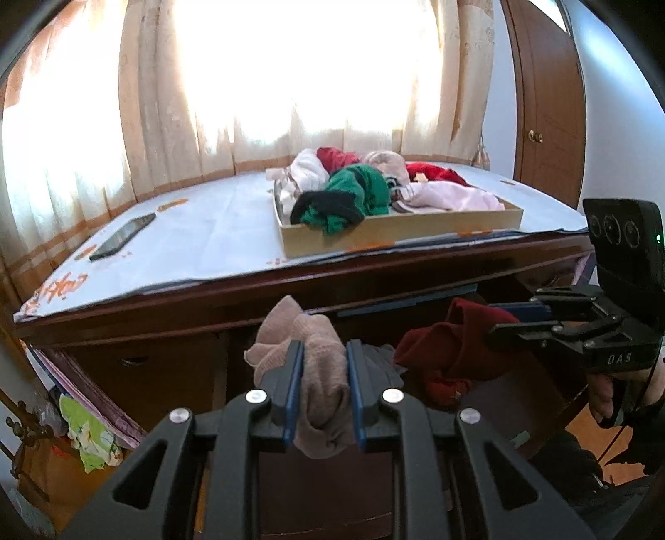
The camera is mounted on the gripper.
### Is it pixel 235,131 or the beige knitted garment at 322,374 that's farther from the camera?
In terms of distance to the camera, between pixel 235,131 and the beige knitted garment at 322,374 the larger belongs to pixel 235,131.

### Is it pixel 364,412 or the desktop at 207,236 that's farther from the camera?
In terms of distance to the camera, between pixel 364,412 and the desktop at 207,236 the larger belongs to the desktop at 207,236.

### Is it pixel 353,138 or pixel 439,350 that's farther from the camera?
In terms of distance to the camera, between pixel 353,138 and pixel 439,350 the larger belongs to pixel 353,138.

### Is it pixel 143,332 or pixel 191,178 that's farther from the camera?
In terms of distance to the camera, between pixel 143,332 and pixel 191,178 the larger belongs to pixel 191,178.

